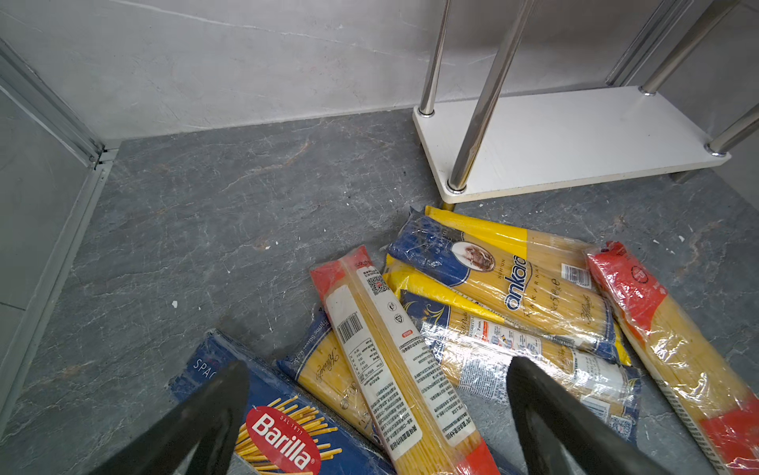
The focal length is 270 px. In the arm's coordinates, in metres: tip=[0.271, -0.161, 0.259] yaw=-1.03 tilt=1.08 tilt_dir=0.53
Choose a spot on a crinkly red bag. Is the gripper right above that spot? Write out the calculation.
Crinkly red bag: pixel (665, 337)
Spot straight below the gripper: (371, 408)
Gap right in the image ~ 0.337 m
Gap up in the image ~ 0.061 m
Image right, in the arm's axes = (cos(yaw), sin(yaw)) = (cos(-1.03), sin(-1.03)) = (0.515, -0.857)
Image up, in the arm's axes = (-sin(yaw), cos(yaw)) = (0.857, 0.515)
Move = gap right * image right + gap up * image up = 0.337 * (0.515, -0.857) + 0.061 * (0.857, 0.515) = (0.226, -0.257) m
Goal = tip + move = (0.271, -0.161) + (0.226, -0.257) = (0.497, -0.418) m
Distance to move = sqrt(0.226**2 + (-0.257)**2) = 0.342 m
Lined up (within 0.02 m)? 0.342 >= 0.02, so no
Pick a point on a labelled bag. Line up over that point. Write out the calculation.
Labelled bag: pixel (390, 361)
Spot straight below the gripper: (371, 408)
Gap right in the image ~ 0.019 m
Gap up in the image ~ 0.038 m
Image right, in the arm's axes = (cos(yaw), sin(yaw)) = (cos(-1.03), sin(-1.03)) = (0.515, -0.857)
Image up, in the arm's axes = (-sin(yaw), cos(yaw)) = (0.857, 0.515)
Move = gap right * image right + gap up * image up = 0.019 * (0.515, -0.857) + 0.038 * (0.857, 0.515) = (0.042, 0.003) m
Goal = tip + move = (0.271, -0.161) + (0.042, 0.003) = (0.313, -0.158) m
Distance to move = sqrt(0.042**2 + 0.003**2) = 0.042 m
Lined up before moving (within 0.02 m)? 0.042 >= 0.02, so no
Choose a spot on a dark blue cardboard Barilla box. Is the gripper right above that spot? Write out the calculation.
Dark blue cardboard Barilla box: pixel (284, 444)
Spot straight below the gripper: (371, 408)
Gap right in the image ~ -0.080 m
Gap up in the image ~ -0.024 m
Image right, in the arm's axes = (cos(yaw), sin(yaw)) = (cos(-1.03), sin(-1.03)) = (0.515, -0.857)
Image up, in the arm's axes = (-sin(yaw), cos(yaw)) = (0.857, 0.515)
Move = gap right * image right + gap up * image up = -0.080 * (0.515, -0.857) + (-0.024) * (0.857, 0.515) = (-0.062, 0.056) m
Goal = tip + move = (0.271, -0.161) + (-0.062, 0.056) = (0.209, -0.105) m
Distance to move = sqrt((-0.062)**2 + 0.056**2) = 0.084 m
Lined up (within 0.02 m)? 0.084 >= 0.02, so no
